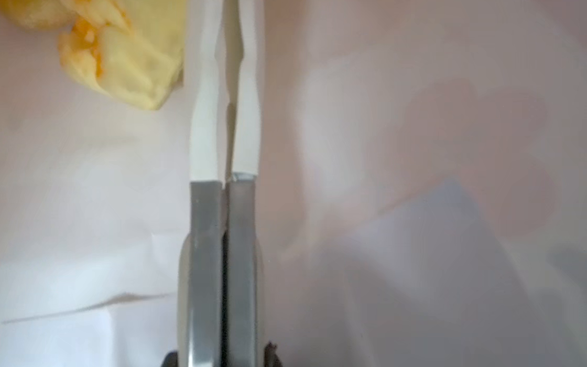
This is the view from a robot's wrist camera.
What's the camera-distance offset of pixel <102, 210> beyond pixel <231, 133> in cm?
6.1
Is pixel <96, 127> farther from the camera than pixel <209, 150>? True or false?
True.
Quick one: how much further out is pixel <62, 212> than pixel <225, 275> in cm?
6.6
Tell me how far it is between pixel <96, 127> and pixel <225, 275>. Report lengths in cm.
11.5
Depth to pixel <255, 342>, please. Report lengths in cm.
7.7
